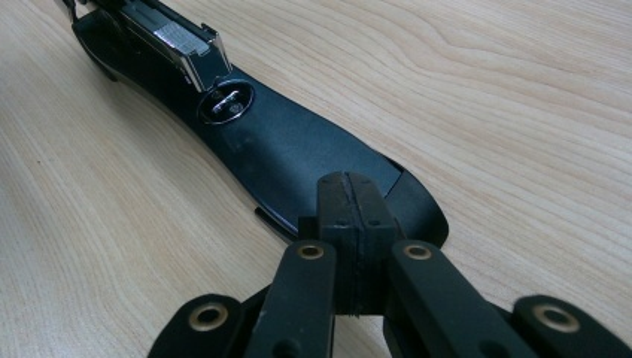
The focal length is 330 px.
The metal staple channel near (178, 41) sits 13.2 cm from the camera.
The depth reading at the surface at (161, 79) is 15.8 cm.
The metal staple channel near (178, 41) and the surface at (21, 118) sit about 12.4 cm from each other.
